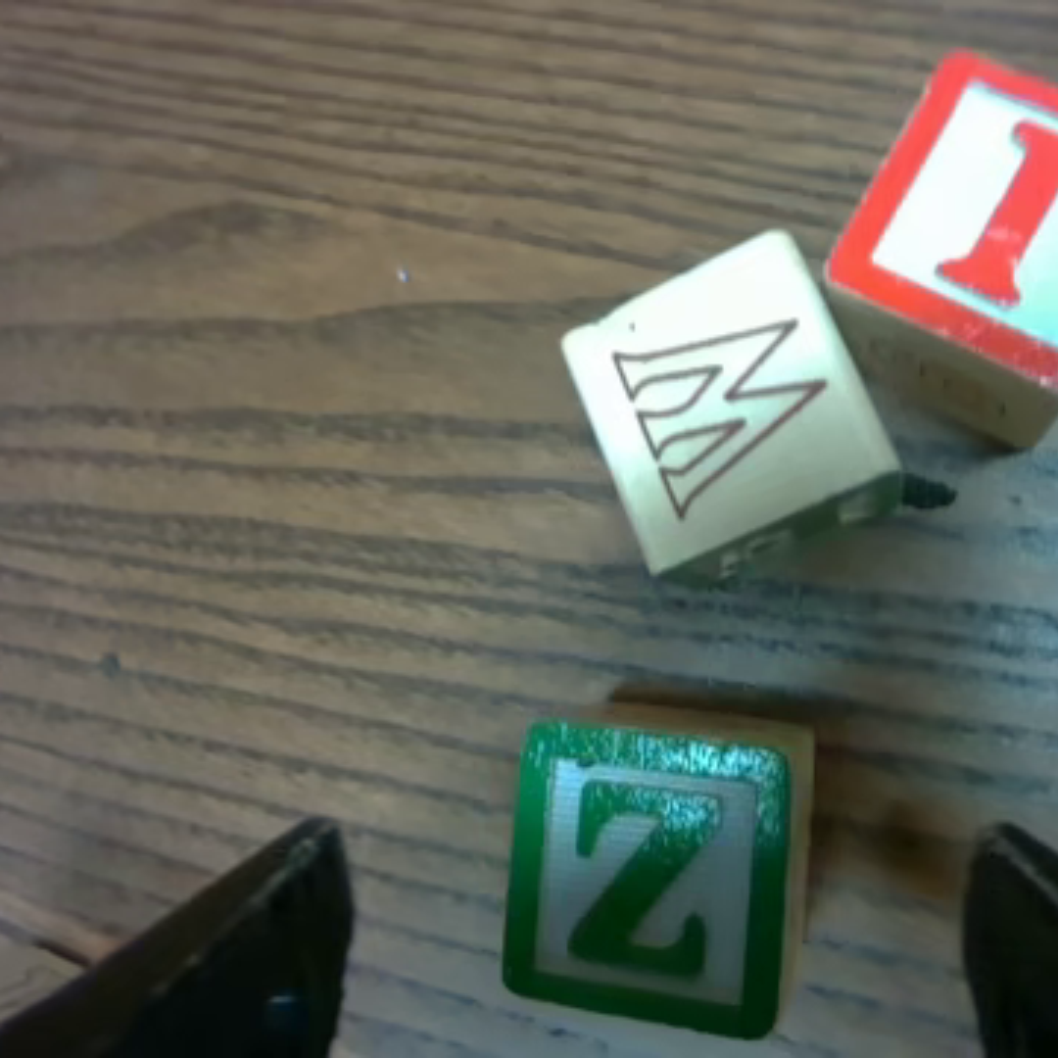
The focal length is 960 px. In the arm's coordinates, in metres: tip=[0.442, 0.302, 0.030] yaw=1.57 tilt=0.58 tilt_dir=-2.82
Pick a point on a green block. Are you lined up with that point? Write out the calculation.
Green block: at (665, 806)
Spot straight below the gripper: (660, 864)
Error right in the image ≈ 0.001 m
Error up in the image ≈ 0.006 m
Image right, in the arm's axes = (cos(yaw), sin(yaw)) = (cos(1.57), sin(1.57)) = (0.001, 1.000)
Image up, in the arm's axes = (-sin(yaw), cos(yaw)) = (-1.000, 0.001)
Move = error right × image right + error up × image up = 0.001 × (0.001, 1.000) + 0.006 × (-1.000, 0.001) = (-0.006, 0.001) m
Target = tip + move = (0.442, 0.302) + (-0.006, 0.001) = (0.436, 0.303) m
Length of the move = √((-0.006)² + 0.001²) = 0.006 m
Lined up (within 0.02 m)? 0.006 < 0.02, so yes
